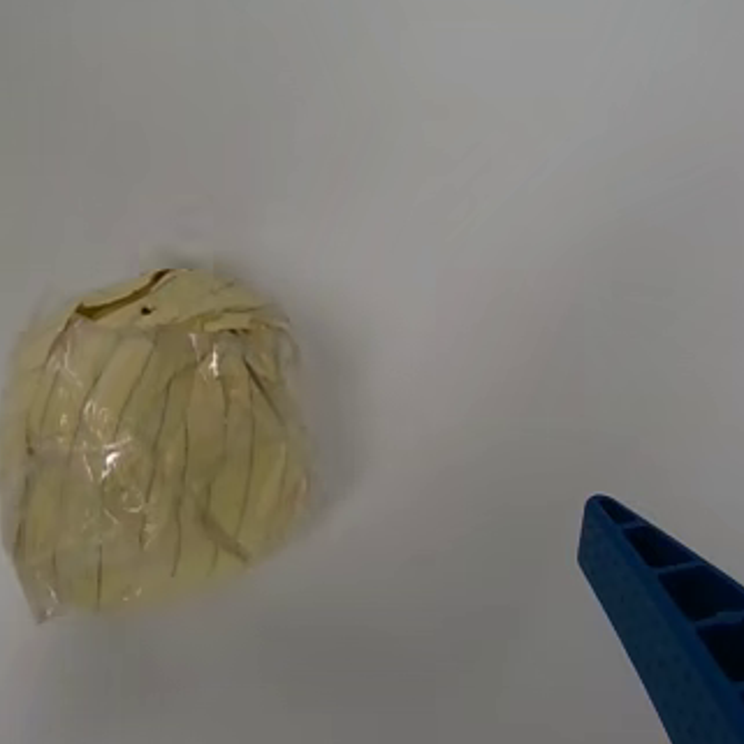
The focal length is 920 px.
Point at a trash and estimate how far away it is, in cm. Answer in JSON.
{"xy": [158, 436], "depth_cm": 15.3}
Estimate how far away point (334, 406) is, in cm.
21.6
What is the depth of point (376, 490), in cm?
21.2
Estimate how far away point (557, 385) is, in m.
0.221
